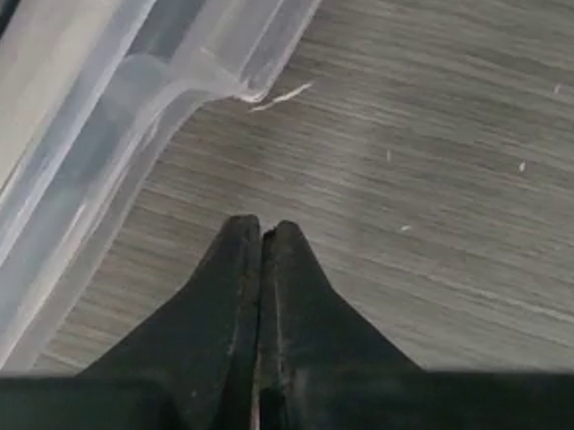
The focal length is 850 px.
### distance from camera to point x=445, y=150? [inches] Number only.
11.0

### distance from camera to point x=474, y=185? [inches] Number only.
11.0

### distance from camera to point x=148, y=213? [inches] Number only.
12.0

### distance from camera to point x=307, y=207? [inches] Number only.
11.5

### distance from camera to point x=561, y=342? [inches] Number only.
10.8

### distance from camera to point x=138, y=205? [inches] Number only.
12.0

